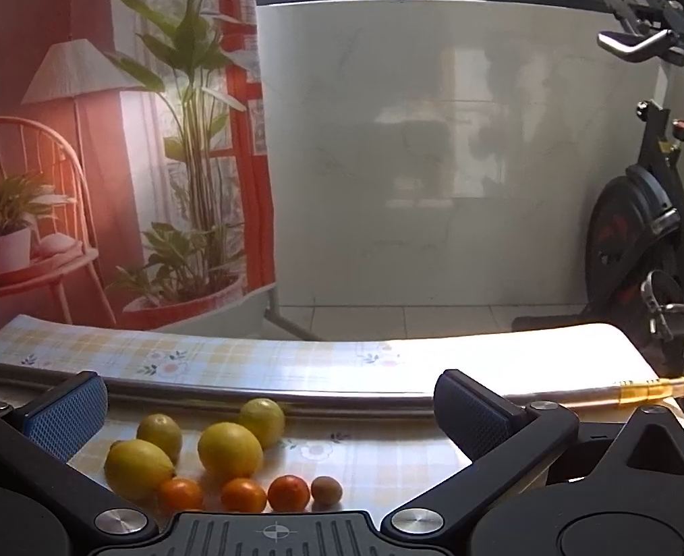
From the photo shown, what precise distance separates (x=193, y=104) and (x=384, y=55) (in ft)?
1.914

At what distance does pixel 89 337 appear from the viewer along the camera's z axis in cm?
66.4

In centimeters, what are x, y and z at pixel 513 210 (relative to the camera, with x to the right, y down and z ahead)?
(55.1, -20.7, 154.2)

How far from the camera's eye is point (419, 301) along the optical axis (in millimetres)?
1687

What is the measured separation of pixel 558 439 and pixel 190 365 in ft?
1.905

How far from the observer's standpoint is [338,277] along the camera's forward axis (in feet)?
5.419

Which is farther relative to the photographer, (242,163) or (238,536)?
(242,163)

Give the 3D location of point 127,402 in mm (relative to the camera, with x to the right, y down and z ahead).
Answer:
(-239, 144, 524)

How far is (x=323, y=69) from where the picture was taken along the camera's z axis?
137.6cm

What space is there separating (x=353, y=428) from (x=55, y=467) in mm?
462

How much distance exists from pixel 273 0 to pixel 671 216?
4.022ft

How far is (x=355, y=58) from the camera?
53.58 inches

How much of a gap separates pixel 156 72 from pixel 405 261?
962mm

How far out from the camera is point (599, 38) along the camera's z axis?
0.888 m

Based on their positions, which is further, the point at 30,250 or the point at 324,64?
the point at 324,64

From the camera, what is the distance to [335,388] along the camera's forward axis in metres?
0.566

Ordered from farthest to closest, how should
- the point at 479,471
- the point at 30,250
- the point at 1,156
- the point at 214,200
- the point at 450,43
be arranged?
the point at 450,43, the point at 214,200, the point at 30,250, the point at 1,156, the point at 479,471

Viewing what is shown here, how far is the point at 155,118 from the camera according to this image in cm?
105.5

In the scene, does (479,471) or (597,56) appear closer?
(479,471)

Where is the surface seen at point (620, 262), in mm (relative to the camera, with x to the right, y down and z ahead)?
(741, -34, 1189)

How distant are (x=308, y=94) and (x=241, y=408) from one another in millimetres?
1141

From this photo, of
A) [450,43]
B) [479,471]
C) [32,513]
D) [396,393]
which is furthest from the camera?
[450,43]

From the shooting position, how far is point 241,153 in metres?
1.242
